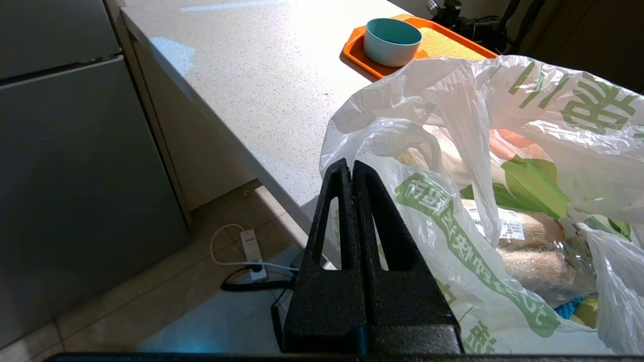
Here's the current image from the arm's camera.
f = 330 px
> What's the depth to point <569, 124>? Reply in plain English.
From the lens, point <569, 124> is about 35.9 cm away.
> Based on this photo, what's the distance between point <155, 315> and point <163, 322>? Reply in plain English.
The actual distance between point <155, 315> and point <163, 322> is close to 3.8 cm.
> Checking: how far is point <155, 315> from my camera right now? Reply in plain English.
The distance between the lens and point <155, 315> is 105.2 cm.
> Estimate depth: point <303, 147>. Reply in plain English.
Relative to the camera, point <303, 147> sits at a depth of 46.6 cm.
